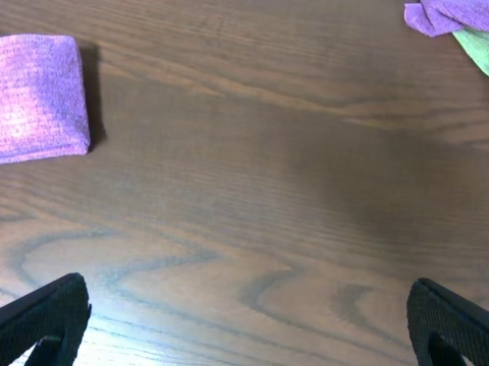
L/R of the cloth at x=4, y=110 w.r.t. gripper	left
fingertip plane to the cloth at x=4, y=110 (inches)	10
